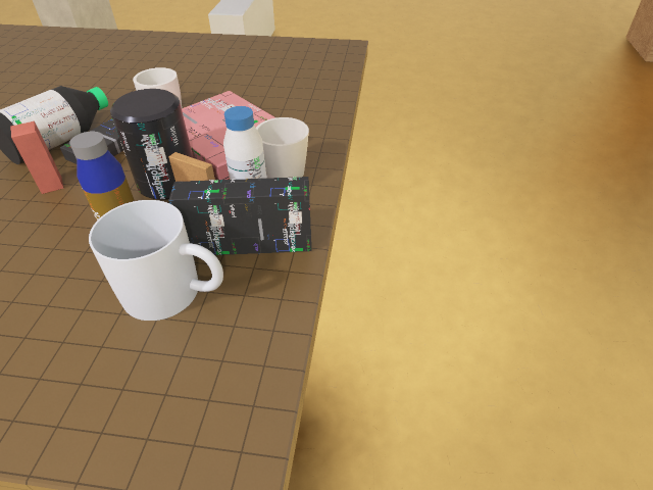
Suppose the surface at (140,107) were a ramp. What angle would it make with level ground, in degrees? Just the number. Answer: 0
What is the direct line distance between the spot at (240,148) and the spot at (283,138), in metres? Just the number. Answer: 0.113
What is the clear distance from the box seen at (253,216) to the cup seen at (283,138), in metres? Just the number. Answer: 0.083
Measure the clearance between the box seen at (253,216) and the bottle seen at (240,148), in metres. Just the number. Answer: 0.046
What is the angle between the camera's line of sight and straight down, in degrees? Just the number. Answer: 46
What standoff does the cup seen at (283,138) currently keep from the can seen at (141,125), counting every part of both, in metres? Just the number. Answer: 0.077
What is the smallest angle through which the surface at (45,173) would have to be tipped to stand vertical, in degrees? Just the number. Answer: 0
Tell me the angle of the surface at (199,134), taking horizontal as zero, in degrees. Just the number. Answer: 0
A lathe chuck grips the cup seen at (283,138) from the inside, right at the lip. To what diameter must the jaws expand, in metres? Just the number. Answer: 0.059
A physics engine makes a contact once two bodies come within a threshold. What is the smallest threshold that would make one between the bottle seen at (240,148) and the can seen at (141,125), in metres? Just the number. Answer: 0.054
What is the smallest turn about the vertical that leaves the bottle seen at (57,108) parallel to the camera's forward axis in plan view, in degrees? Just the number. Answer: 37
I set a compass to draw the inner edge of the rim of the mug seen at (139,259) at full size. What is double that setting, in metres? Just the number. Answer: 0.075
